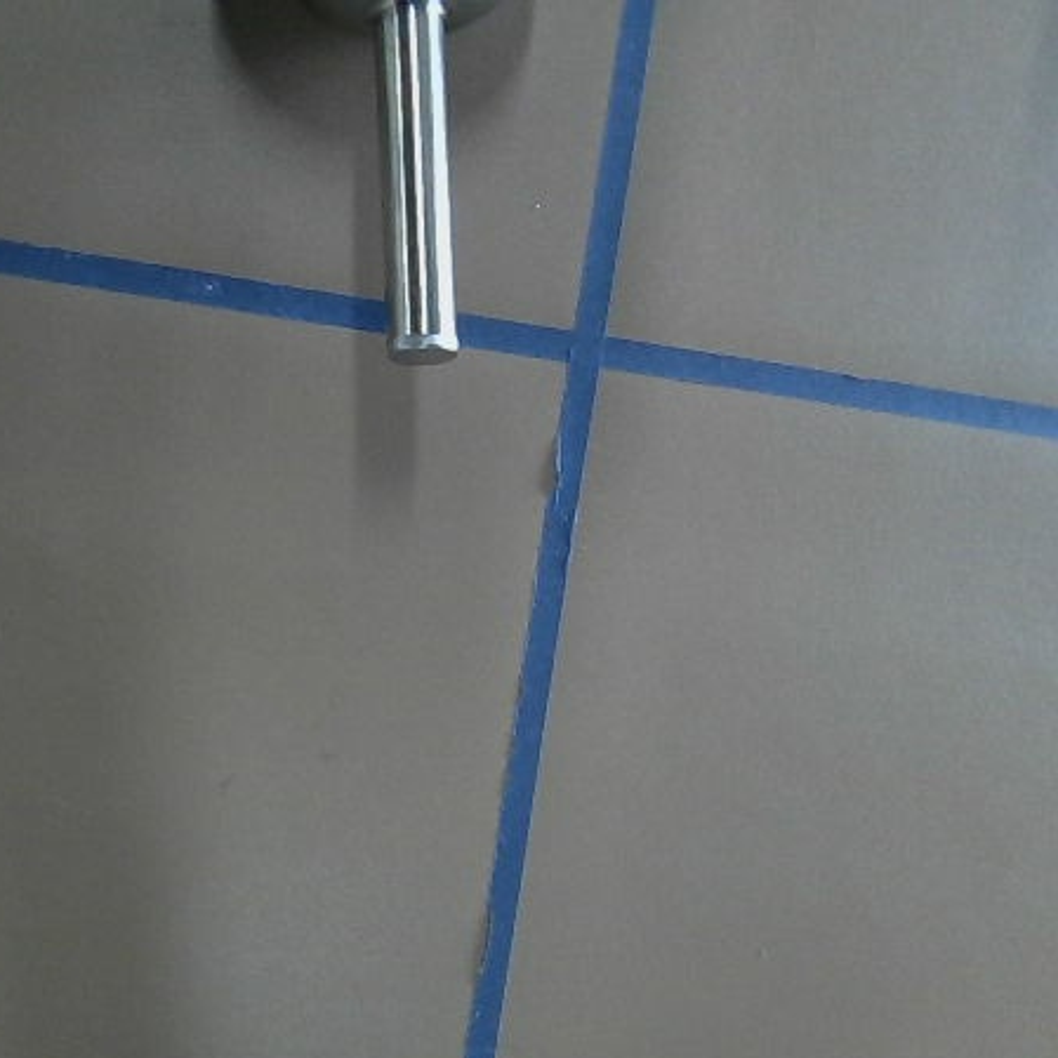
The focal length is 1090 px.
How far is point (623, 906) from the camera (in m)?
0.353
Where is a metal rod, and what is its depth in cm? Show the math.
Pixel: (399, 57)
Opposite edges: (387, 183), (449, 181)
Size in the image = √((449 - 387)² + (183 - 181)²) = 62 px
Physical size ≈ 1.6 cm
Distance from the camera = focal length × physical size / size in the image = 1090 × 1.6 / 62 = 28.1 cm
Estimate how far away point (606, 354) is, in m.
0.344
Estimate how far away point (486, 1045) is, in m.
0.352
